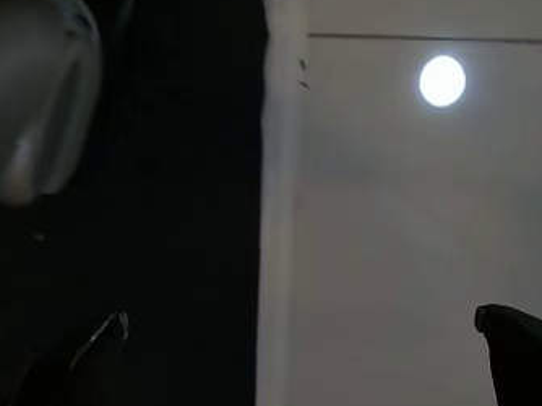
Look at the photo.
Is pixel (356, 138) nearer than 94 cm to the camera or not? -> Yes.
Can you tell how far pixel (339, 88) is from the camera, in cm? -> Approximately 62.8 cm.
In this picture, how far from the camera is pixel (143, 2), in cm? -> Approximately 57.3 cm.
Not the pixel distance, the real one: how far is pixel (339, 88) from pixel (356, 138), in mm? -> Approximately 52 mm.
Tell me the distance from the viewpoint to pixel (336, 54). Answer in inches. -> Approximately 24.3 in.
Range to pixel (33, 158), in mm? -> Approximately 222 mm.
